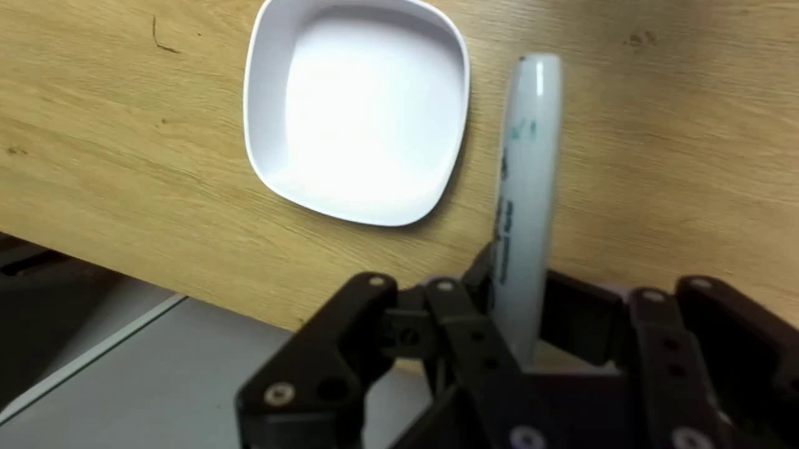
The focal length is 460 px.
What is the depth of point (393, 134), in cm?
40.6
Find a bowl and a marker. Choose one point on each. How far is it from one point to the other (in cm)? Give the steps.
Bowl: pixel (356, 72), depth ≈ 39.8 cm
Marker: pixel (534, 103), depth ≈ 12.5 cm
Difference in the image plane ≈ 12.6 cm
Depth difference = 39.8 − 12.5 = 27.3 cm
Straight-line distance = √(difference in the image plane² + depth difference²) = √(12.6² + 27.3²) = 30.1 cm
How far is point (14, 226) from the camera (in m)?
0.56
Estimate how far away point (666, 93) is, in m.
0.35
